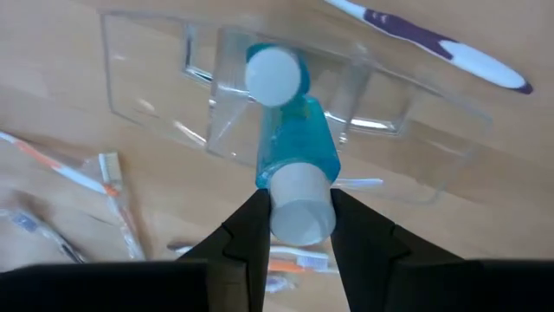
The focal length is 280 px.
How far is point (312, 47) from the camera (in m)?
0.192
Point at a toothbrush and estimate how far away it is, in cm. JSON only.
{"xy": [464, 56], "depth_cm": 17.6}
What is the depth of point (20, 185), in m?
0.326
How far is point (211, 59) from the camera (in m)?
0.209
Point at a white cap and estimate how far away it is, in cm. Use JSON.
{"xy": [303, 211], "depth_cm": 8.9}
